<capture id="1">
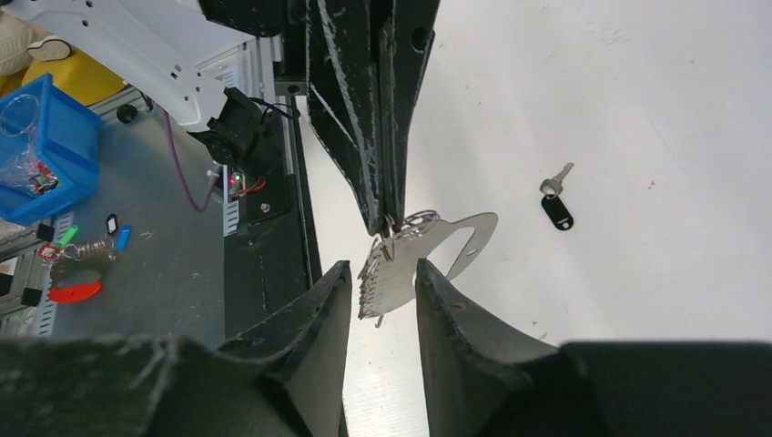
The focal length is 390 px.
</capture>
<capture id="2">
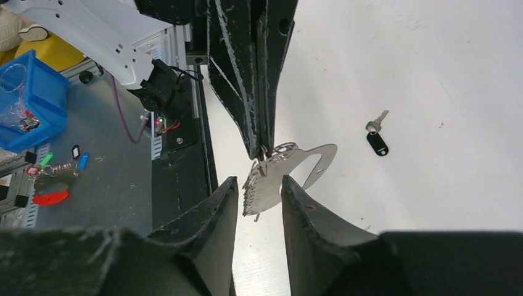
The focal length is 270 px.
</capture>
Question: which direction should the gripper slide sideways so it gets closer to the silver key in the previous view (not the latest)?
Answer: right

